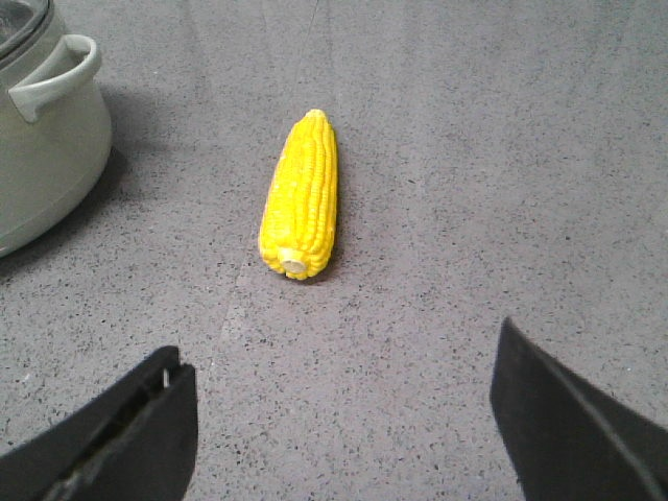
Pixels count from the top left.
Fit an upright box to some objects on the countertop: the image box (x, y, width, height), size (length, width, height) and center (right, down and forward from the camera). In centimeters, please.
- yellow corn cob: [258, 110, 79, 170], [16.4, 4.8, 4.7], [-1.9, -4.7, 39.5] cm

